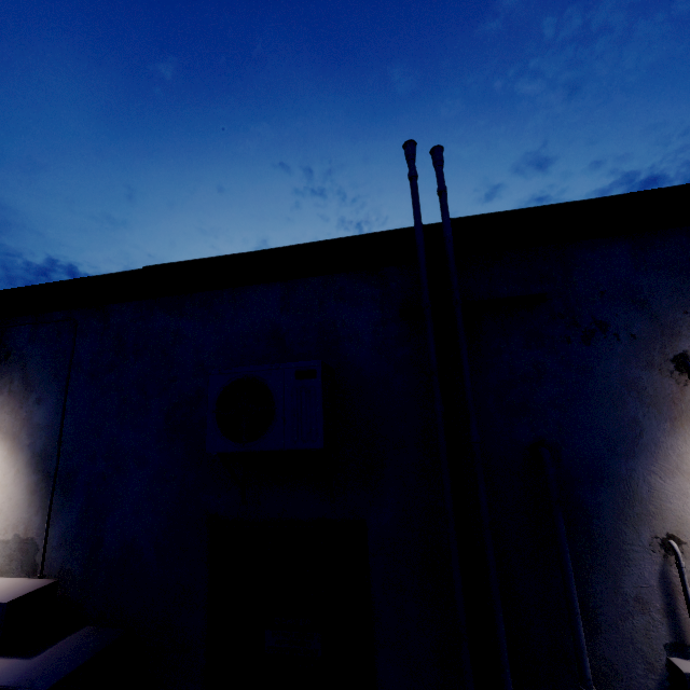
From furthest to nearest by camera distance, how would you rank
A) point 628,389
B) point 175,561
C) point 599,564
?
point 175,561, point 628,389, point 599,564

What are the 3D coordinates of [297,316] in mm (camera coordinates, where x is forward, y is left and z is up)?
(2729, 379, 226)

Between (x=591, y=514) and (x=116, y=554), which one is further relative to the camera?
(x=116, y=554)

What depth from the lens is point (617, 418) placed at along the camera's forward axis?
2.13 metres

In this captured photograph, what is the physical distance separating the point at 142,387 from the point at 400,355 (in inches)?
84.2

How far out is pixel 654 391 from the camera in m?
2.12

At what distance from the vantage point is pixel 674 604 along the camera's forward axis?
189 cm

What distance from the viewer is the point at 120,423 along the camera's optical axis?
284 cm

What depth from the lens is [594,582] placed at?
1.98 m

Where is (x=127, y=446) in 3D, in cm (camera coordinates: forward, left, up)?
(278, 175, -82)

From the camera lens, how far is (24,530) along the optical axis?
9.20ft

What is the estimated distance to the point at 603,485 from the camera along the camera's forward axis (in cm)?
207

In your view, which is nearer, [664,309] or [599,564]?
[599,564]

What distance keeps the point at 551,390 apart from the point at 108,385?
3.44m

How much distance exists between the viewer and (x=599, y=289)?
2316 mm

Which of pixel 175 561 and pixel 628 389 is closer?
pixel 628 389

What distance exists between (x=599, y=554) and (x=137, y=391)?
3.43 meters

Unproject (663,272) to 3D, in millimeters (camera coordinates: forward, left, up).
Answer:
(2262, -2089, 477)

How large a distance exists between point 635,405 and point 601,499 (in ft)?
2.01

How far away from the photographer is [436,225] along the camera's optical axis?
256 cm

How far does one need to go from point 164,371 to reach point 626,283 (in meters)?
3.48

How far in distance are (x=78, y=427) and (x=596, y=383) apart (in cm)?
395

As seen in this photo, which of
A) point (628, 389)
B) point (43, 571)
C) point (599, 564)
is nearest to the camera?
point (599, 564)
